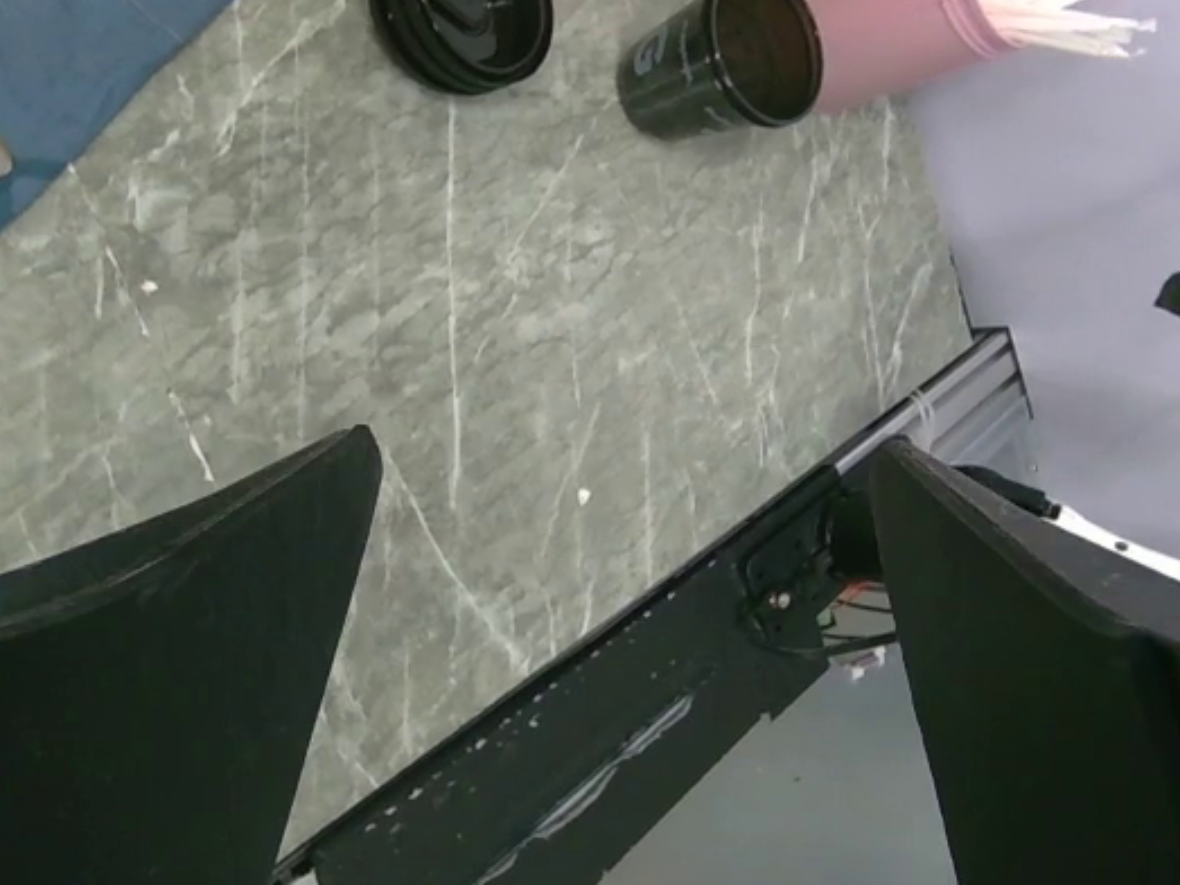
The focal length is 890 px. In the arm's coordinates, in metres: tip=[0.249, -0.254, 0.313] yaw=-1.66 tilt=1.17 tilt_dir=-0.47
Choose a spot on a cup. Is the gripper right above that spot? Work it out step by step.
Cup: at (736, 62)
Where the gripper would land: (182, 458)
Gap right in the picture ≈ 0.230 m
Gap up in the picture ≈ 0.216 m
Picture right, in the arm's axes = (cos(yaw), sin(yaw)) = (cos(-1.66), sin(-1.66)) = (-0.089, -0.996)
Picture up, in the arm's axes = (-sin(yaw), cos(yaw)) = (0.996, -0.089)
Move = gap right × picture right + gap up × picture up = 0.230 × (-0.089, -0.996) + 0.216 × (0.996, -0.089) = (0.195, -0.248) m
New position = tip + move = (0.249, -0.254) + (0.195, -0.248) = (0.444, -0.502) m
Length of the move = √(0.195² + (-0.248)²) = 0.315 m
Lined up (within 0.02 m)? 0.315 ≥ 0.02, so no
